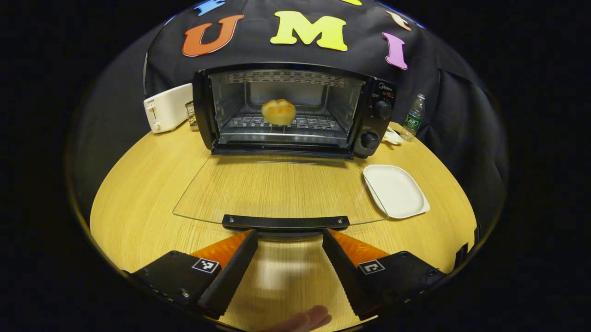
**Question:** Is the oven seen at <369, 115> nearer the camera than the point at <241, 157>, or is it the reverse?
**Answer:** It's the oven seen at <369, 115>.

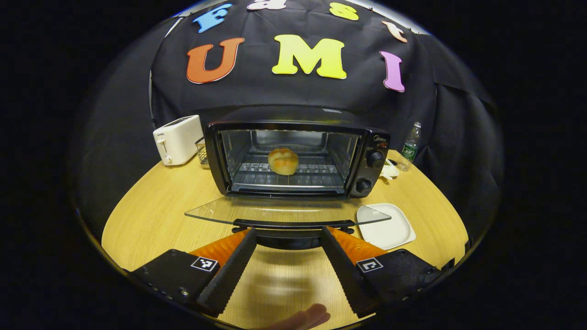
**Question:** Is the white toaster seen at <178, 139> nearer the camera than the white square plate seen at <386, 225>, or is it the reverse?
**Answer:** It's the white square plate.

